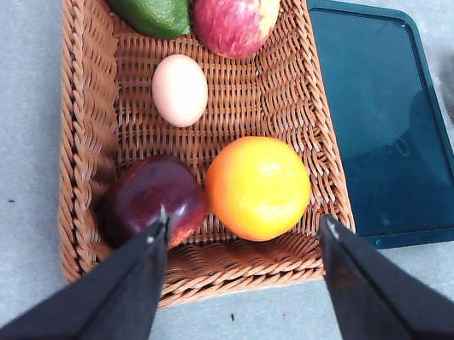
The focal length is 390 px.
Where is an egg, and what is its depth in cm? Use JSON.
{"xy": [179, 89], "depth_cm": 29.4}
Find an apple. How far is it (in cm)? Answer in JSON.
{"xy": [236, 8], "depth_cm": 30.3}
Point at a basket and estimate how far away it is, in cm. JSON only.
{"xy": [85, 101], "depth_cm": 25.4}
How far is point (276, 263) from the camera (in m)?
0.263
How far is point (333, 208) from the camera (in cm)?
29.6
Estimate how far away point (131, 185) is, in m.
0.242
